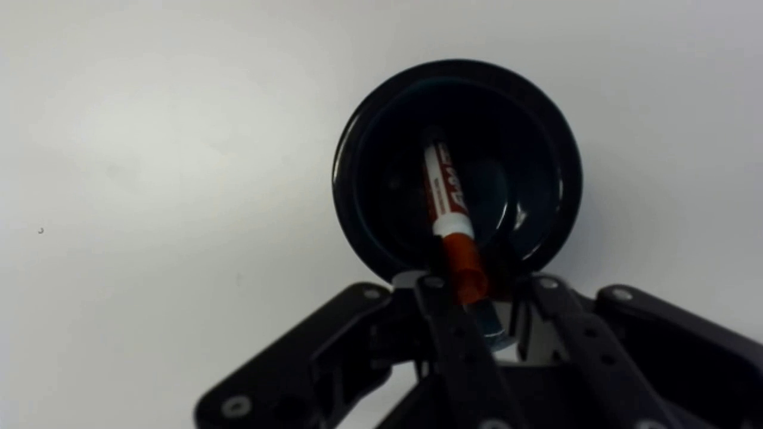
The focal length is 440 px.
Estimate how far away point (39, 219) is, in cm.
28.2
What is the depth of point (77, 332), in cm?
27.8
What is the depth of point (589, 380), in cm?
8.2
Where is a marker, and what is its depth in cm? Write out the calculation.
Position in the image: (444, 190)
Edge pixels: (432, 229), (469, 218)
Size in pixels = √((469 − 432)² + (229 − 218)²) = 39 px
Physical size ≈ 1.6 cm
Distance from the camera = focal length × physical size ÷ size in pixels = 440 × 1.6 ÷ 39 = 18.1 cm
